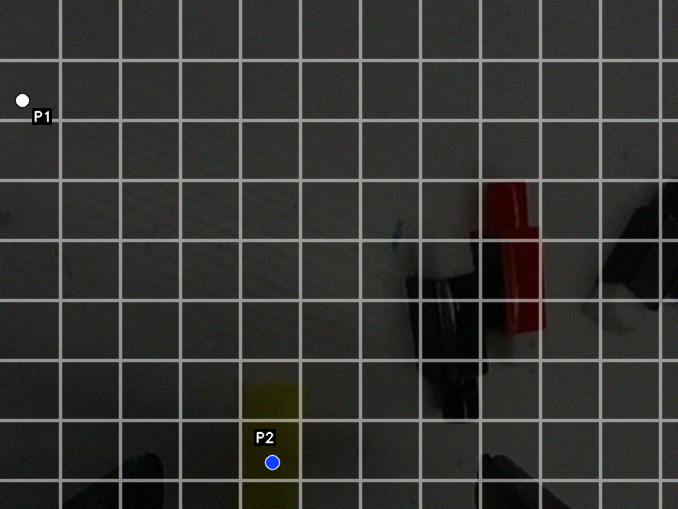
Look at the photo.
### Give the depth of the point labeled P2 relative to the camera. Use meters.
about 0.154 m

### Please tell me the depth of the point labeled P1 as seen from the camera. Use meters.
about 0.141 m

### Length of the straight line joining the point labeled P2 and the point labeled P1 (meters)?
about 0.081 m

